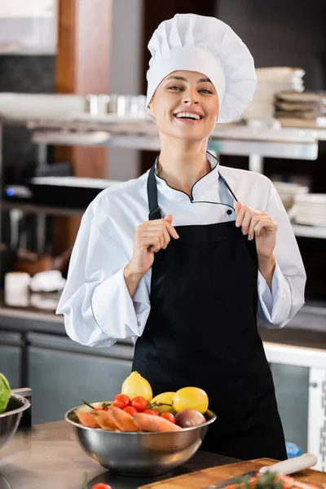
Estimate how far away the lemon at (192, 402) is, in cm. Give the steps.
Endpoints: (172, 400), (208, 400)
Real size ≈ 6.6 cm
Size in the image = 208 − 172 = 36 px
Focal length ≈ 1160 px
Depth = focal length × real size ÷ size in the image = 1160 × 6.6 ÷ 36 = 212.7 cm
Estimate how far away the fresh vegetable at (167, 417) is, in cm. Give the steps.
Endpoints: (160, 414), (175, 422)
Real size ≈ 3.0 cm
Size in the image = √((175 − 160)² + (422 − 414)²) = 17 px
Depth = focal length × real size ÷ size in the image = 1160 × 3.0 ÷ 17 = 204.7 cm
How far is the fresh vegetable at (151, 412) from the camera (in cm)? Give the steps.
Endpoints: (143, 411), (158, 414)
Real size ≈ 2.7 cm
Size in the image = √((158 − 143)² + (414 − 411)²) = 15 px
Depth = focal length × real size ÷ size in the image = 1160 × 2.7 ÷ 15 = 208.8 cm
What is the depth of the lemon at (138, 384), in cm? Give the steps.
Endpoints: (121, 391), (152, 391)
Real size ≈ 5.8 cm
Size in the image = 152 − 121 = 31 px
Depth = focal length × real size ÷ size in the image = 1160 × 5.8 ÷ 31 = 217.0 cm
